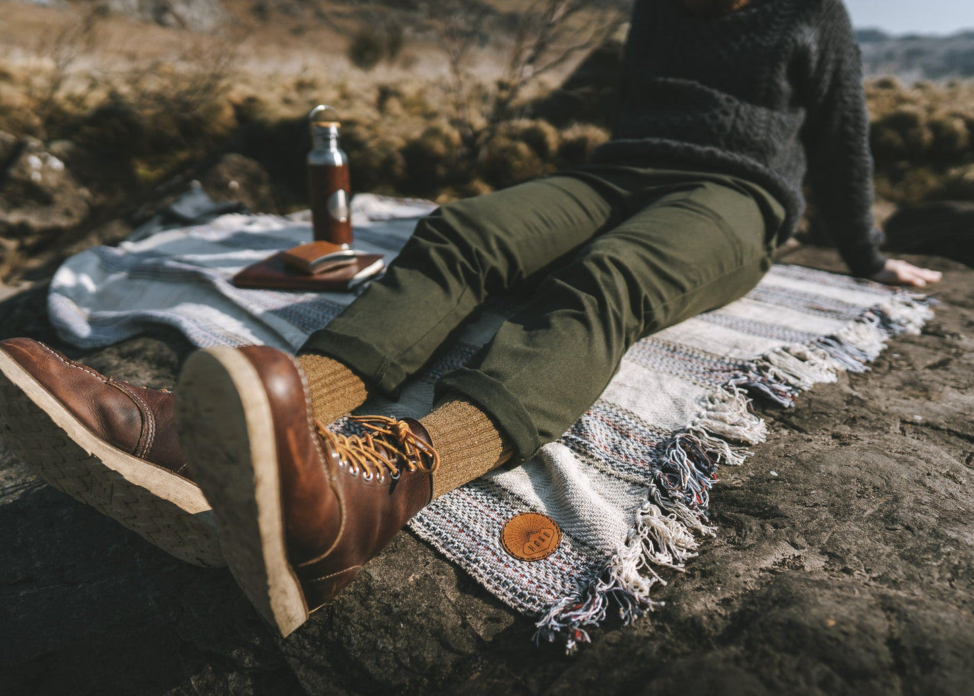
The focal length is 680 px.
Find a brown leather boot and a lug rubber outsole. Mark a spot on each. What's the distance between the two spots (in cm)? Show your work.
Brown leather boot: at (293, 479), depth ≈ 58.4 cm
Lug rubber outsole: at (240, 477), depth ≈ 56.8 cm
Gap across the image ≈ 4.0 cm
Depth gap = 58.4 - 56.8 = 1.6 cm
Straight-line distance = √(gap across the image² + depth gap²) = √(4.0² + 1.6²) = 4.3 cm
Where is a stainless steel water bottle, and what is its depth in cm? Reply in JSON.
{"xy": [328, 179], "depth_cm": 144.8}
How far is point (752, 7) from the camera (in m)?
1.181
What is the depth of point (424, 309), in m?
0.963
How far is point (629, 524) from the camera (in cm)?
76.8
